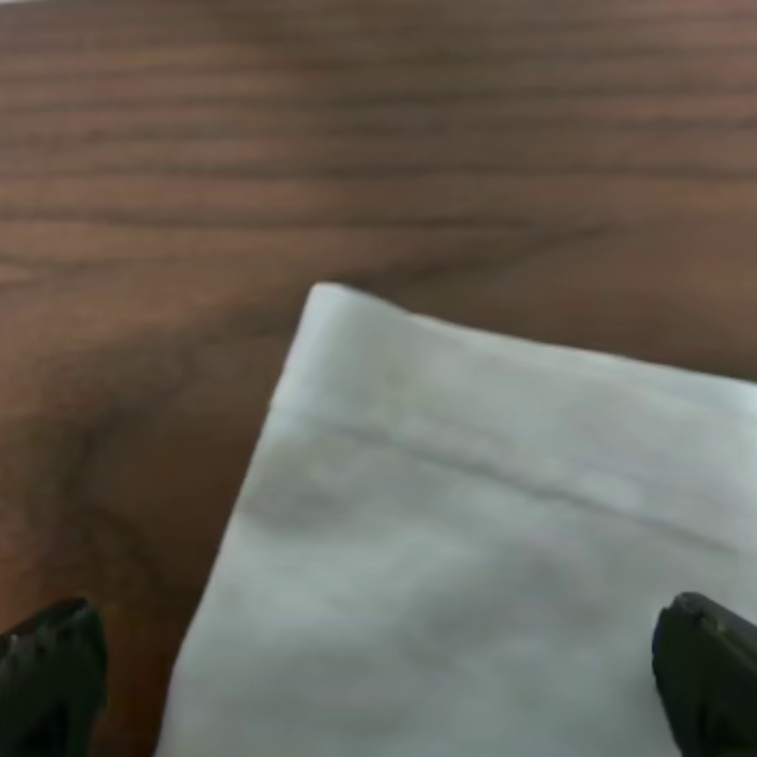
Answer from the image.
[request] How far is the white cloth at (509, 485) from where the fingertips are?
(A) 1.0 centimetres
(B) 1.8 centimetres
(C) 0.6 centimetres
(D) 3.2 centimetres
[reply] D
